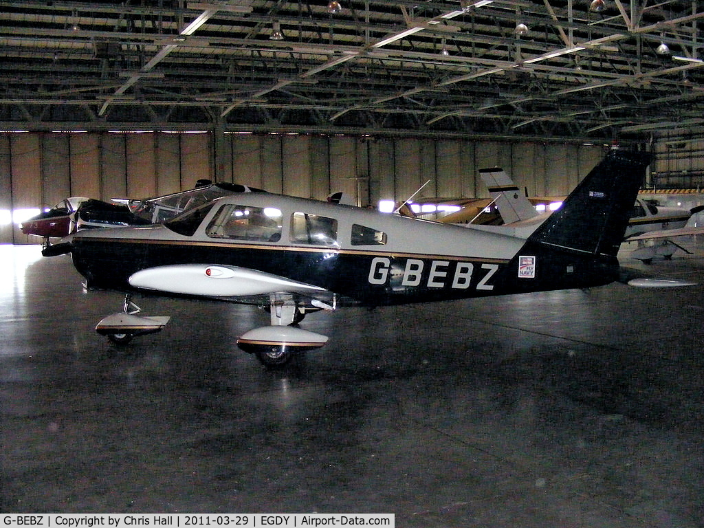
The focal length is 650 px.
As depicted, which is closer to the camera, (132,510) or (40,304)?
(132,510)

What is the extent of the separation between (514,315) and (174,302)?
21.9ft

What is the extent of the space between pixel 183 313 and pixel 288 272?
440 centimetres

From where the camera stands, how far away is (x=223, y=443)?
4.80 meters

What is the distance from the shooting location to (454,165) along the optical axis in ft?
143

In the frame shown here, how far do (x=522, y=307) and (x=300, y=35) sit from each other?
36.5 feet

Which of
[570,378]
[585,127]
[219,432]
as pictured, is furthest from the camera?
[585,127]

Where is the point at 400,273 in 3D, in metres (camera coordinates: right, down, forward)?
(0.59, 0.11, 8.01)

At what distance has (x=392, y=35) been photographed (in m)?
18.8

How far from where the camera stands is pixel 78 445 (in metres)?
4.75

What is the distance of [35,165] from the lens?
119 ft

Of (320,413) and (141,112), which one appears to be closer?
(320,413)

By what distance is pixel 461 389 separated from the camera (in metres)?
6.31

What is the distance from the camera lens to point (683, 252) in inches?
1014

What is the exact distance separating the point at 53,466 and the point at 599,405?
14.3ft

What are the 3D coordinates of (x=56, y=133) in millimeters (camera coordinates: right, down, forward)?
(-16301, -7192, 36094)

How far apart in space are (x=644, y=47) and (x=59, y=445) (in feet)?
84.7

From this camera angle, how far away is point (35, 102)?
29469mm

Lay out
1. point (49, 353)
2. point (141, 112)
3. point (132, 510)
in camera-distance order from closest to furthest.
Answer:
point (132, 510), point (49, 353), point (141, 112)

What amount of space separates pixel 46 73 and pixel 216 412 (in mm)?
28946

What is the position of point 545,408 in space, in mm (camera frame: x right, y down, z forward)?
(1667, 1247, 5633)

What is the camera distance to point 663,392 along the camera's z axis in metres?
6.11

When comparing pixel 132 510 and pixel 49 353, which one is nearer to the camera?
pixel 132 510
